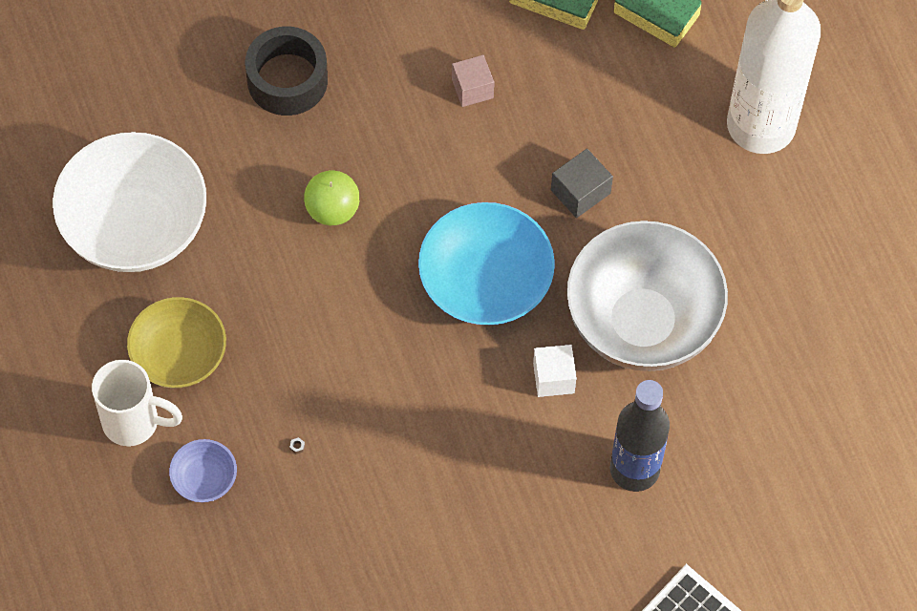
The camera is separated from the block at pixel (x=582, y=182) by 336 cm.
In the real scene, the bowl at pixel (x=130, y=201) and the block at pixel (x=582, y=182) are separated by 56 cm, point to point.
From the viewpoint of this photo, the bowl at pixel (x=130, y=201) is 339 cm away.
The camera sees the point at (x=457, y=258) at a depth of 336 cm.
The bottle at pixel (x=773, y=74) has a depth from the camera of 326 cm.
